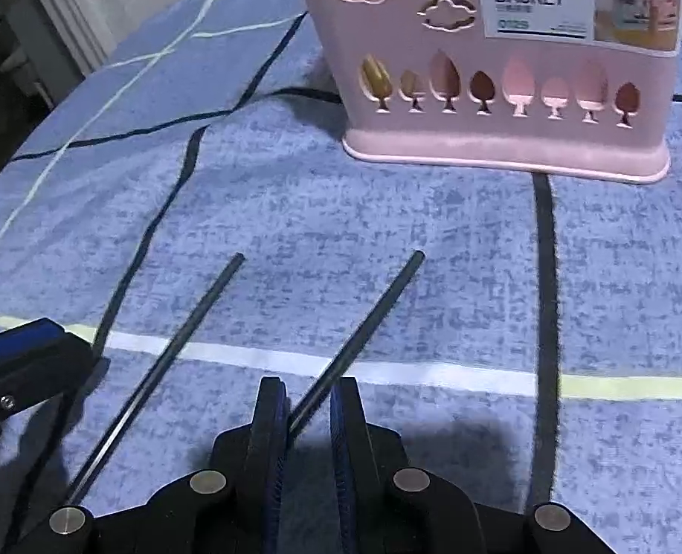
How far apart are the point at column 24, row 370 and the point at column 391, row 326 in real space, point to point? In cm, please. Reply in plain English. Close to 11.9 centimeters.
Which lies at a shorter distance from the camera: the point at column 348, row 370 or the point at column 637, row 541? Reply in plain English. I'd say the point at column 637, row 541.
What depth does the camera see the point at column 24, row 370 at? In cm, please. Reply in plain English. Maybe 11.9 centimeters.
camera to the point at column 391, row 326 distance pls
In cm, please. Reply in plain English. The camera is 14.0 centimeters from the point at column 391, row 326.
